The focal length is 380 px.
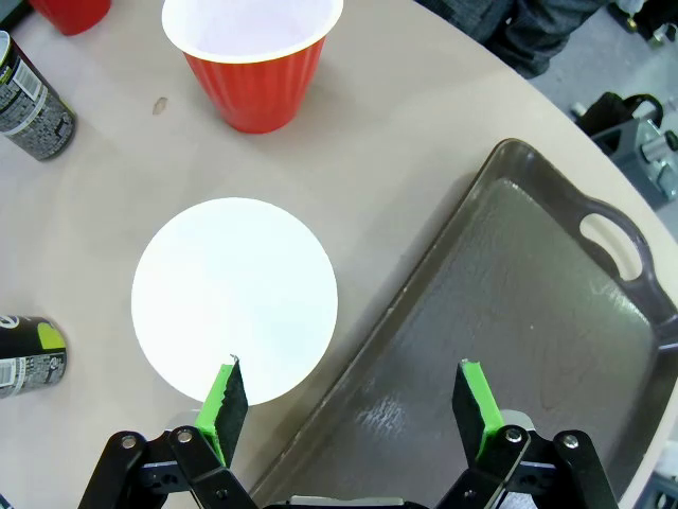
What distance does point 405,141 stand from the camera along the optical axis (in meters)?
0.276

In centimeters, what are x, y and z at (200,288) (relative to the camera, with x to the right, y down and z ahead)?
(-7.6, 1.4, 19.5)

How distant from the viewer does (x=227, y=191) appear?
0.833 feet

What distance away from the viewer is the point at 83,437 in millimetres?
211

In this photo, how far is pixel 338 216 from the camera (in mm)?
261

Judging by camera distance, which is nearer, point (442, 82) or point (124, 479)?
point (124, 479)

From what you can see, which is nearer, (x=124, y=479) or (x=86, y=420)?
(x=124, y=479)

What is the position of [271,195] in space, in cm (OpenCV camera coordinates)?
(-5.0, -4.6, 25.7)

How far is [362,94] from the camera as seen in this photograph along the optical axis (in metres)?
0.279

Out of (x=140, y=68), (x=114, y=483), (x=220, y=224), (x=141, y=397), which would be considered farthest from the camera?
(x=140, y=68)

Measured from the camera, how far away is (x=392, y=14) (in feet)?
0.971

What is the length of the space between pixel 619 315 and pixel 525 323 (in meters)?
0.108

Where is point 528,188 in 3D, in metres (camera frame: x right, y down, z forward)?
(0.146, -0.059, 0.279)

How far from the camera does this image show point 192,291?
0.194 metres

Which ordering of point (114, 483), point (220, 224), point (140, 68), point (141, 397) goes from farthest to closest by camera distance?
point (140, 68) > point (141, 397) > point (220, 224) > point (114, 483)

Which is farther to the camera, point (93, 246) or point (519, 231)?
point (519, 231)

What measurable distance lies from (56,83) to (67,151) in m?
0.082

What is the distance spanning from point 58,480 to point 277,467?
0.592 feet

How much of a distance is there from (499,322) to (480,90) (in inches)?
7.61

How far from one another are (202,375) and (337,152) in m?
0.175

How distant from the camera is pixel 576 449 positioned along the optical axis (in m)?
0.080

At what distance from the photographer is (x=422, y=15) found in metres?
0.300

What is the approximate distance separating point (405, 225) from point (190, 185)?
0.154 m
